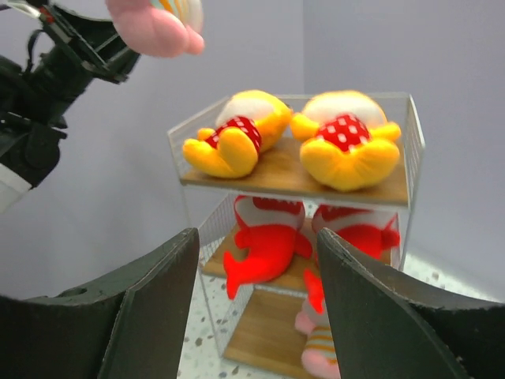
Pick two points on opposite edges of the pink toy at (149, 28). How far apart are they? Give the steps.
Real span ≈ 8.5 cm
Opposite edges: (116, 28), (194, 28)
Span in pixels = 194 − 116 = 78 px
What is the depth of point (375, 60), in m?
0.765
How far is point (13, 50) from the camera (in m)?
0.537
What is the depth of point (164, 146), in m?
0.800
